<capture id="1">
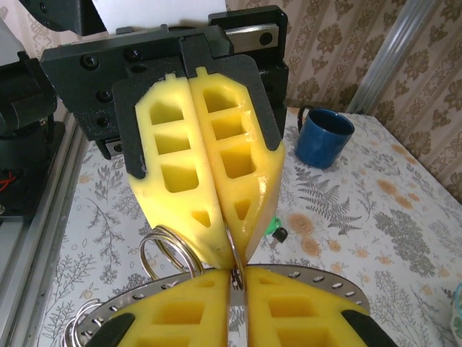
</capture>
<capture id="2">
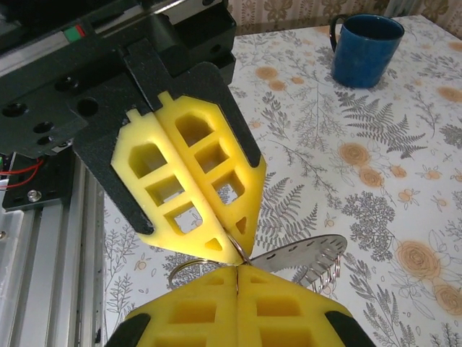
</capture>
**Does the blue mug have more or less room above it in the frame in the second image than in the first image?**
less

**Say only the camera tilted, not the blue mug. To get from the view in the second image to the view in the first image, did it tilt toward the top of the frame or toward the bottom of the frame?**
toward the top of the frame

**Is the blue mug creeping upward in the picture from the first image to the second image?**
yes

